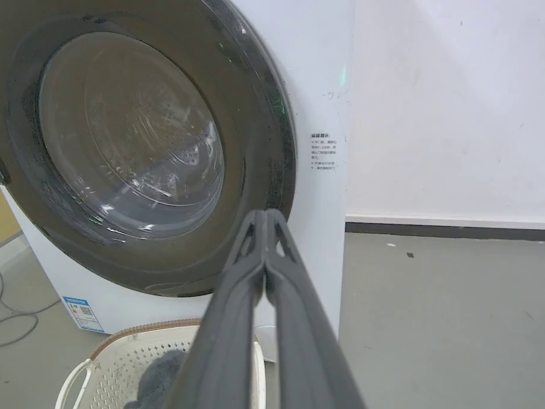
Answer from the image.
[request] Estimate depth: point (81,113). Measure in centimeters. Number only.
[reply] 43.3
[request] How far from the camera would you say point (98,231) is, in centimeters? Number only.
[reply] 48.0
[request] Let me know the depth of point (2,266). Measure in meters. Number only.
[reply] 0.975
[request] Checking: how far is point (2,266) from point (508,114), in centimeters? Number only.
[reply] 165.6
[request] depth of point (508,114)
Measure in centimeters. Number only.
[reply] 75.3
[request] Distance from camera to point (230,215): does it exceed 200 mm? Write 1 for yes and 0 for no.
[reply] 1
